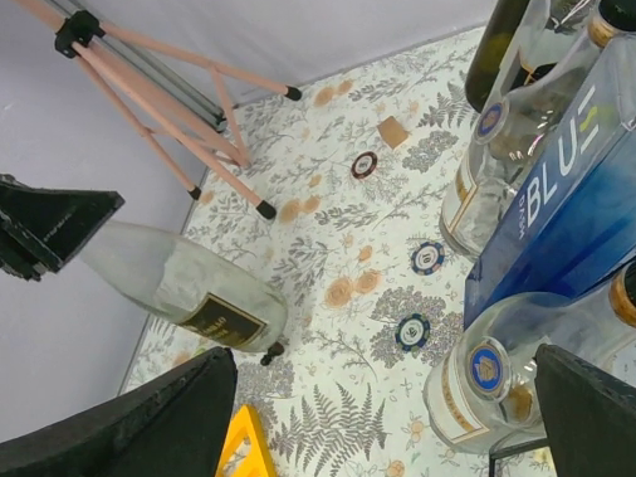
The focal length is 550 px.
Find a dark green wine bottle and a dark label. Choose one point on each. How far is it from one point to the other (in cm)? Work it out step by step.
Dark green wine bottle: at (487, 56), depth ≈ 52.6 cm
Dark label: at (220, 321), depth ≈ 55.3 cm
Difference across the image ≈ 37.2 cm
Depth difference = 55.3 − 52.6 = 2.7 cm
Distance = √(difference across the image² + depth difference²) = √(37.2² + 2.7²) = 37.3 cm
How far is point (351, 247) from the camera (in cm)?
65.6
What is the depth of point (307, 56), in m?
0.842
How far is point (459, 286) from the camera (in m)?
0.543
